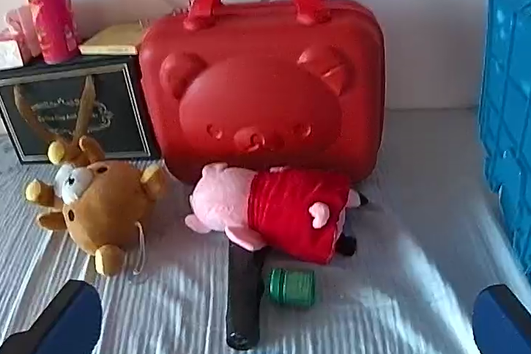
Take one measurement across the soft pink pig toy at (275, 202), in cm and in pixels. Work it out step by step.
Physical size ~ 8.7 cm
Edges: (268, 246), (282, 168)
Size in pixels = sqrt((282 - 268)**2 + (246 - 168)**2) = 79 px
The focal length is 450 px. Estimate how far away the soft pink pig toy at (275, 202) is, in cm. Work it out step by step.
Distance = focal length * physical size / size in pixels = 450 * 8.7 / 79 = 49.6 cm
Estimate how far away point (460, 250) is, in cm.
49.0
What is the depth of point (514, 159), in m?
0.388
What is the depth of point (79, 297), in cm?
10.0
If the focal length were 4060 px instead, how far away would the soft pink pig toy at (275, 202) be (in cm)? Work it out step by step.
Distance = focal length * physical size / size in pixels = 4060 * 8.7 / 79 = 447.1 cm
